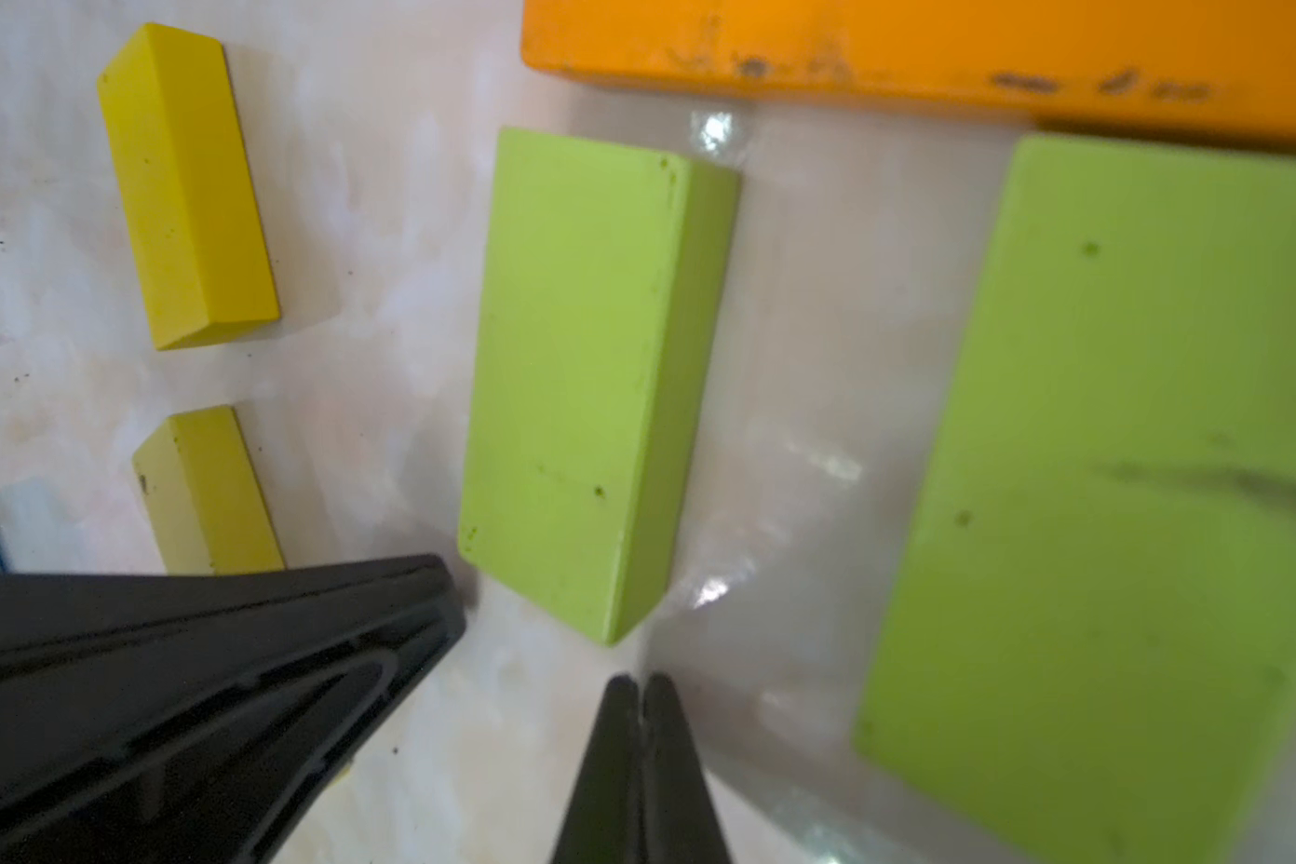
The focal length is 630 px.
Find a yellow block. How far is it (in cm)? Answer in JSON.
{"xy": [164, 82], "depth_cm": 13.0}
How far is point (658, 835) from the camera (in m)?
0.066
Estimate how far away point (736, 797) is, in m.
0.093
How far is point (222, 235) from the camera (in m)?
0.133
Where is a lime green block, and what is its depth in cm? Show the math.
Location: (1232, 315)
Edges: (973, 817), (1290, 159)
Apparent size = sqrt((1290 - 973)^2 + (817 - 159)^2) = 730 px
Physical size: about 5.9 cm
Depth = focal length * physical size / apparent size = 630 * 5.9 / 730 = 5.1 cm
